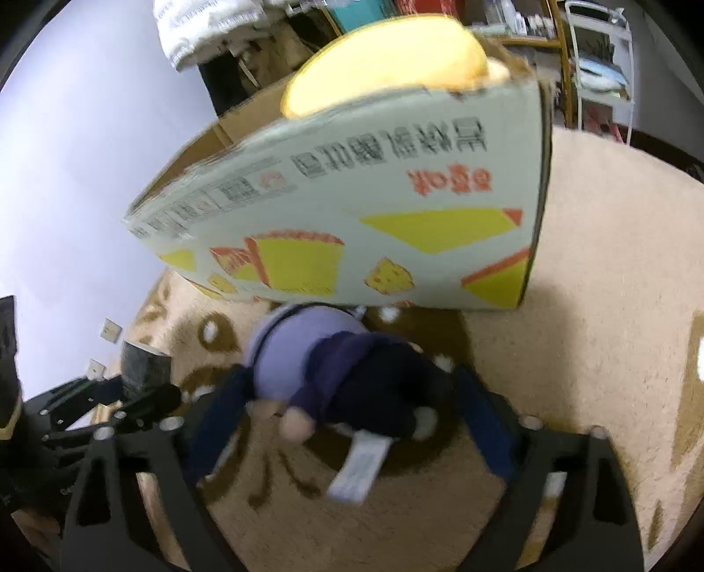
camera depth of the point at (x=275, y=200)	9.4 centimeters.
range the point at (x=262, y=124) to the point at (x=207, y=285)	15.3 centimeters.
distance camera to the point at (x=350, y=294)	15.0 centimeters.
the point at (x=274, y=457) z-depth	14.1 centimeters.
distance between the point at (x=274, y=457) and the point at (x=275, y=200)	14.6 centimeters.
the point at (x=176, y=151)/the point at (x=262, y=124) farther from lens	The point at (x=176, y=151).
